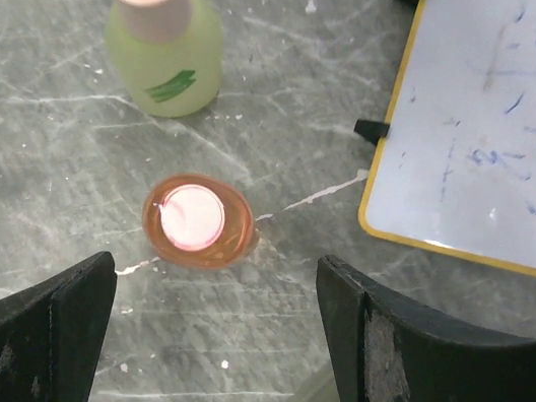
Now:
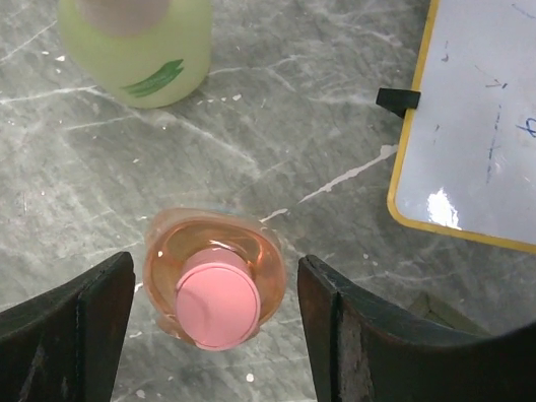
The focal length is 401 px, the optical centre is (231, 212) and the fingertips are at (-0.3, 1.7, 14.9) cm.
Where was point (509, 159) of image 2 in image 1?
[459, 183]
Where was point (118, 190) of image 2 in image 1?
[130, 182]
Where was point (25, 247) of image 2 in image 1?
[44, 222]
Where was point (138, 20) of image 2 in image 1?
[164, 31]
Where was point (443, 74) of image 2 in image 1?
[410, 112]
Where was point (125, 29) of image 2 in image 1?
[153, 37]
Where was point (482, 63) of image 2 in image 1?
[441, 105]
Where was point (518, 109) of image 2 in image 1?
[467, 142]
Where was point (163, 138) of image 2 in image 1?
[174, 143]
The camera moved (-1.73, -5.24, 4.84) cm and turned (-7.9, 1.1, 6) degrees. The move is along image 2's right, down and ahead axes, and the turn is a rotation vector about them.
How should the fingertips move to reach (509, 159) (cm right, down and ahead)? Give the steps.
Same point in image 1: (459, 183)
Lens distortion: small
Without the rotation = (459, 183) rotated by (7.9, -1.1, -6) degrees = (447, 103)
Shift in x = 447 - 509 = -62 px
Pixels from centre = 447 - 231 = 216 px
Depth = (focal length * move right - pixels from centre * move ahead) / shift = (401 * (-1.73) - 216 * 4.84) / (-62) = (-693.73 - 1045.44) / (-62) = -1739.17 / (-62) = 28.1 cm
Right of the camera: about 19.8 cm
Down from the camera: about -3.7 cm
From the fingertips = (right, down, depth) - fingertips = (19.8, -3.7, 28.1) - (-0.3, 1.7, 14.9) = (20.1, -5.4, 13.2) cm
Between the fingers? no
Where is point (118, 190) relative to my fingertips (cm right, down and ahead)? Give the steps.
Same point in image 1: (130, 182)
Lens distortion: small
Without the rotation = (130, 182) rotated by (7.9, -1.1, -6) degrees = (114, 137)
Shift in y = 137 - 190 = -53 px
Pixels from centre = 137 - 212 = -75 px
Depth = (focal length * move down - pixels from centre * move ahead) / shift = (401 * (-5.24) - (-75) * 4.84) / (-53) = (-2101.24 - (-363)) / (-53) = -1738.24 / (-53) = 32.8 cm
Right of the camera = (x - centre x) * depth / focal length = (118 - 231) * 32.8 / 401 = -9.2 cm
Down from the camera = (y - centre y) * depth / focal length = (190 - 212) * 32.8 / 401 = -1.8 cm
From the fingertips = (right, down, depth) - fingertips = (-9.2, -1.8, 32.8) - (-0.3, 1.7, 14.9) = (-8.9, -3.5, 17.9) cm
Between the fingers? no
